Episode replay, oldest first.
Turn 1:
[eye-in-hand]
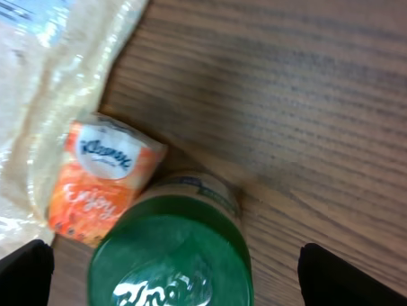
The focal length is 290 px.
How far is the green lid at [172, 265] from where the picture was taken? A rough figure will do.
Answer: ~4 inches
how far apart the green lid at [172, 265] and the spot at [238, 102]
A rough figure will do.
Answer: ~4 inches
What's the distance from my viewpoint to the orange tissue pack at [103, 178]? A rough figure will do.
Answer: ~6 inches
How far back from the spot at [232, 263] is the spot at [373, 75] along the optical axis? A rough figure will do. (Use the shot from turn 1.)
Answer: ~3 inches
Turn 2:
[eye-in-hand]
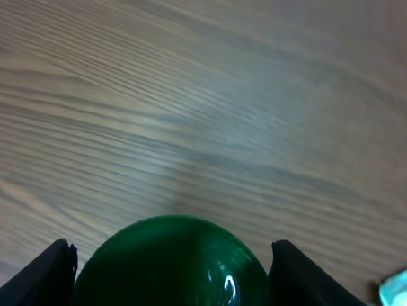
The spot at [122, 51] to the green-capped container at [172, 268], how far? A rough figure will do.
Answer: ~9 inches
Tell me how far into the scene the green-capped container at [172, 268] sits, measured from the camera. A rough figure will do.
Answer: ~3 inches
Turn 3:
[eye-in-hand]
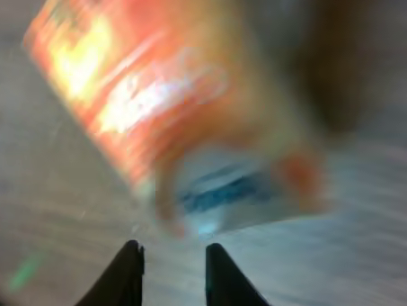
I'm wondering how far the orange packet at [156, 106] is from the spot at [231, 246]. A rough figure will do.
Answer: ~3 inches
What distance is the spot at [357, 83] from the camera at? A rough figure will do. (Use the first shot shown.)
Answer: ~7 inches
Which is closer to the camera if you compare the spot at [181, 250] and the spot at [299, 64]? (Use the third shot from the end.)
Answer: the spot at [181, 250]
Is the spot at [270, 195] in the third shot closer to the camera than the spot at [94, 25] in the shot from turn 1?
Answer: yes
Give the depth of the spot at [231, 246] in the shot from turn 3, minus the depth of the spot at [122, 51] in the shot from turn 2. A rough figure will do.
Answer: -5 inches
